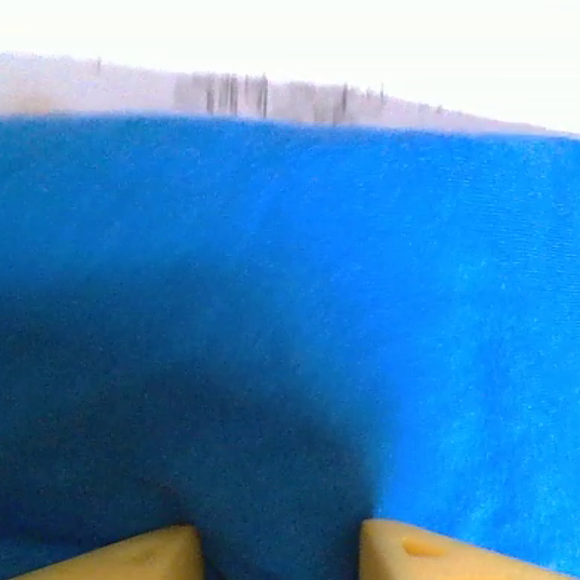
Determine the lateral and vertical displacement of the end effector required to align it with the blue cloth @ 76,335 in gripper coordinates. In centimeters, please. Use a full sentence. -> Aligning the claw with the blue cloth @ 76,335 in the end effector's frame takes 3.2 centimeters left and 3.2 centimeters up.
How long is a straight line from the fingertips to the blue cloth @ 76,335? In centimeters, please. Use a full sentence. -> Measured from the fingertips, the blue cloth @ 76,335 is 4.7 centimeters away.
